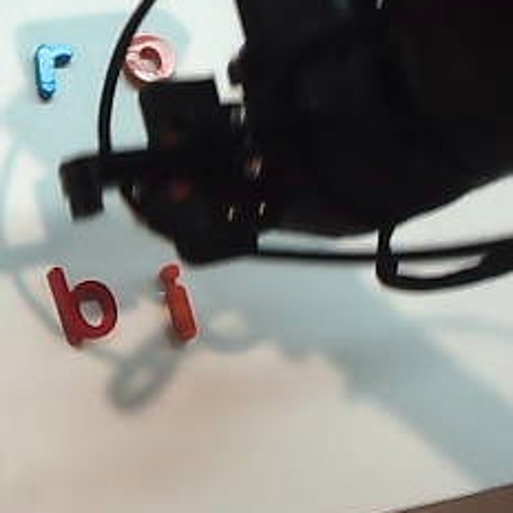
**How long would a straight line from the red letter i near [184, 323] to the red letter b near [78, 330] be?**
4.5 centimetres

